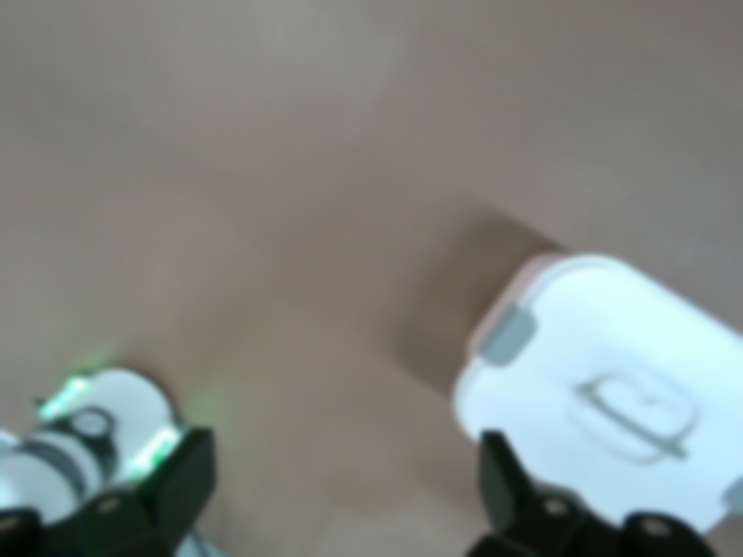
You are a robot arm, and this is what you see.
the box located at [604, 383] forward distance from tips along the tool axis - 0.284 metres
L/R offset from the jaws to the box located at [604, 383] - 0.242 metres right
